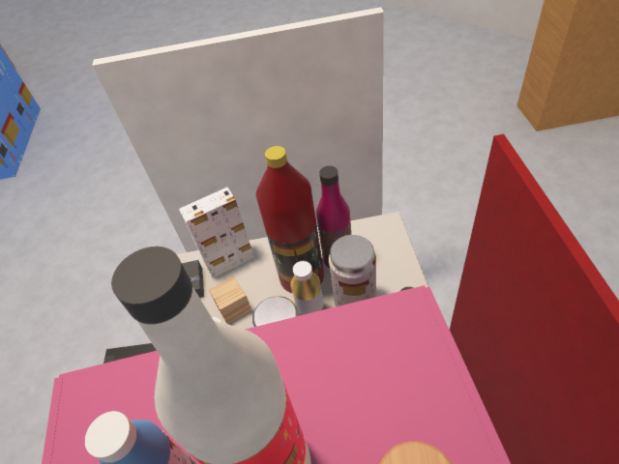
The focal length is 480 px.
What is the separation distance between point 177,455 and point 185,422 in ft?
0.478

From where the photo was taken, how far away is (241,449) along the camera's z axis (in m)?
0.282

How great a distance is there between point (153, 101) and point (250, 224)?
41.1 centimetres

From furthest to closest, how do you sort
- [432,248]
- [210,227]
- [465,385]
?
1. [432,248]
2. [210,227]
3. [465,385]

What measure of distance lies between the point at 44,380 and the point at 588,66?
2.278 m

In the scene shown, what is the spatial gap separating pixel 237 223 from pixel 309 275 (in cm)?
19.6

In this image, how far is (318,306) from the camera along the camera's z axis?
0.823m

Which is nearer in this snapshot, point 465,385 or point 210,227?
point 465,385

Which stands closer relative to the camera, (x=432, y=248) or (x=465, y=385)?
(x=465, y=385)

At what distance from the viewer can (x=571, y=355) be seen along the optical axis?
77.4 cm

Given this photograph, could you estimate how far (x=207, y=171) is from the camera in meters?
1.076

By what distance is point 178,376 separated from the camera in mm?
245

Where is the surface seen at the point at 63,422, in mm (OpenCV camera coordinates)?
(-247, 192, 480)

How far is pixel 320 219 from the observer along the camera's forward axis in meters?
0.829

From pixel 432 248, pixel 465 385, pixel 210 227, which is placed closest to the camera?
pixel 465 385

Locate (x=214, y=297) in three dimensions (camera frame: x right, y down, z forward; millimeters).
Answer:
(-171, 117, 854)

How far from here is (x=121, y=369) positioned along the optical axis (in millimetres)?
511

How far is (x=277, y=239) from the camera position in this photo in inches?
30.73

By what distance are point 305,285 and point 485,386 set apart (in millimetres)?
727

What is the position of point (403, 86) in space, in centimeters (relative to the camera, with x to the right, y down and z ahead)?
(47.5, -73.4, 240.1)

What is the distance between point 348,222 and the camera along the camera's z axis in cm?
84.3

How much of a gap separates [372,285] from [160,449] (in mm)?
498
